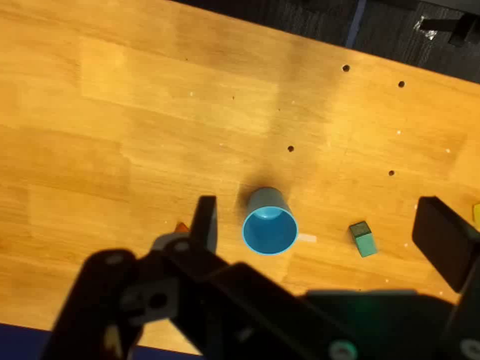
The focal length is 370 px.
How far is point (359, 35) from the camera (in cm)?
122.4
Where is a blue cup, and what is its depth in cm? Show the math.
Pixel: (269, 231)
Edge pixels: (251, 194), (281, 253)
Apparent size = √((281 - 251)² + (253 - 194)²) = 66 px
Actual size ≈ 9.9 cm
Distance from the camera = focal length × actual size / apparent size = 370 × 9.9 / 66 = 55.5 cm
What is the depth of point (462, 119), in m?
0.53
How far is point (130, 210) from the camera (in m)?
0.59
